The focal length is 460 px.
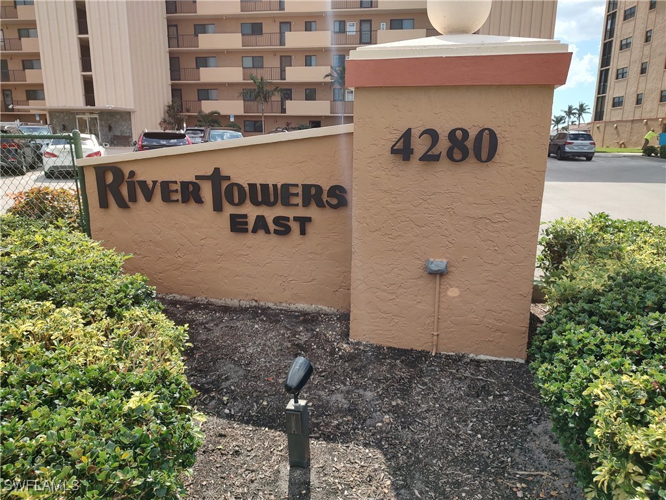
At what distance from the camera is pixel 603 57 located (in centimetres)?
5062

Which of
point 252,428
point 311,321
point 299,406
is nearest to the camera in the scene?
point 299,406

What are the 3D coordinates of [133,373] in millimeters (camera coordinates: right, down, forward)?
(-962, 593, 2223)

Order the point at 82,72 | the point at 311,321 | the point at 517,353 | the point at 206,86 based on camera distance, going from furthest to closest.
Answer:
1. the point at 206,86
2. the point at 82,72
3. the point at 311,321
4. the point at 517,353

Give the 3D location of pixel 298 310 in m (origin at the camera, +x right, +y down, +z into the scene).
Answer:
(-0.40, 0.70, 5.36)

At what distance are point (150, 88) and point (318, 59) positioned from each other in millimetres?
13033

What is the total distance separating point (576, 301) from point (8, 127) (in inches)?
1087

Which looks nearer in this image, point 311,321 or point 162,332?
point 162,332

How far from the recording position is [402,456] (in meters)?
3.16

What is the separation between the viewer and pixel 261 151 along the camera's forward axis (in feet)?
16.5

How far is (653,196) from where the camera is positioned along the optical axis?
1402 cm

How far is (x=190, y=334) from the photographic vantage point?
190 inches

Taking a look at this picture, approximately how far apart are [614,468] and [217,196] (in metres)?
4.42

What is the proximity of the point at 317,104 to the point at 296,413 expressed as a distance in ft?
117

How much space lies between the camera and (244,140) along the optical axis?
16.3ft

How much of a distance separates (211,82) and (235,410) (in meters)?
37.8

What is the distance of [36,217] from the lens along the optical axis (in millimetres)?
5828

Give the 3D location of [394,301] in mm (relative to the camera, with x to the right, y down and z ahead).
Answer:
(585, 486, 4398)

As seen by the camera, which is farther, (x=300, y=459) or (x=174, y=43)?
(x=174, y=43)

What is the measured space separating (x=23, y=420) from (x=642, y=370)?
9.03ft

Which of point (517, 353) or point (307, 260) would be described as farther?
point (307, 260)

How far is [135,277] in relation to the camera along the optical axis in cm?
359

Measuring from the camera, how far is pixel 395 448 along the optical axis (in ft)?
10.6
